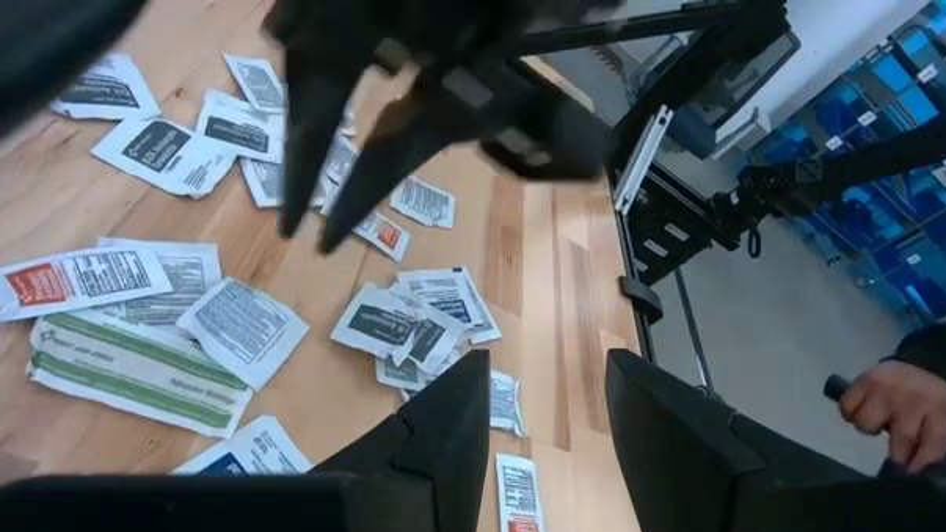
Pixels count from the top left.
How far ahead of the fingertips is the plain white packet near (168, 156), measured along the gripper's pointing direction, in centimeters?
20.2 centimeters.

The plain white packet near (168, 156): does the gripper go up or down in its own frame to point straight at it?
Up.

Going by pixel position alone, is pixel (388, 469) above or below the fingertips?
Below.

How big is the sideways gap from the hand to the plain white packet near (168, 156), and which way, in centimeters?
Left 20.6 centimeters.

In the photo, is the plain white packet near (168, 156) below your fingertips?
No.

